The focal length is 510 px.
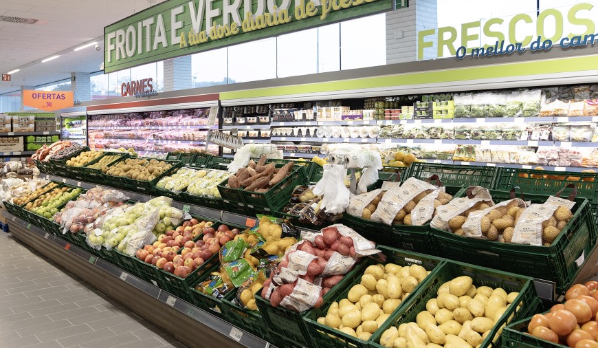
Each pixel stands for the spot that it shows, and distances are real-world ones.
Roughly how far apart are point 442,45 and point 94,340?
5.14 m

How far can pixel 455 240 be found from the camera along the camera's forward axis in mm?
2364

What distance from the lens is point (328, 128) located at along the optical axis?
7.68 m

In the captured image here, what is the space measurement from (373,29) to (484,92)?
4.44m

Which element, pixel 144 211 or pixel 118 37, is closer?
pixel 144 211

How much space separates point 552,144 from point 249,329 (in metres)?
3.95

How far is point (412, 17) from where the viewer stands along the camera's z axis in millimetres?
8970

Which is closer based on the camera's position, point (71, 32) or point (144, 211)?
point (144, 211)

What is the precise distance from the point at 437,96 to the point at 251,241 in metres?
3.64

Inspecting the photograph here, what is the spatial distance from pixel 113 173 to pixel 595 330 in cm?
513

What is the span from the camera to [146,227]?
14.6 ft

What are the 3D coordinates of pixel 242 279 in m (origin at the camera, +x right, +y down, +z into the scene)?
(-0.36, 0.66, 3.22)

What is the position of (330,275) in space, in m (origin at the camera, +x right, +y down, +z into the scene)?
(0.16, 0.52, 2.64)

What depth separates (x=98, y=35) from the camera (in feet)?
41.6

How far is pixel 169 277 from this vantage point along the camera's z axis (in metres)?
3.63

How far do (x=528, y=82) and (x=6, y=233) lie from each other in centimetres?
760

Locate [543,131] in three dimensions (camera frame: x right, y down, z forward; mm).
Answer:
(2541, -442, 5324)

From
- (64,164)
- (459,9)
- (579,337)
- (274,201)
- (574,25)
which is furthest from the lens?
(459,9)

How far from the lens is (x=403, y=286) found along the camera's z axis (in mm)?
2449

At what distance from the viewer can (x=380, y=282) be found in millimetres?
2492

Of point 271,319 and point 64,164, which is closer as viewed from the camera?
point 271,319

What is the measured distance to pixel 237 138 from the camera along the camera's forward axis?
4600 millimetres

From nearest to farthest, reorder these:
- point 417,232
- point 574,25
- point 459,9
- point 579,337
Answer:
1. point 579,337
2. point 417,232
3. point 574,25
4. point 459,9
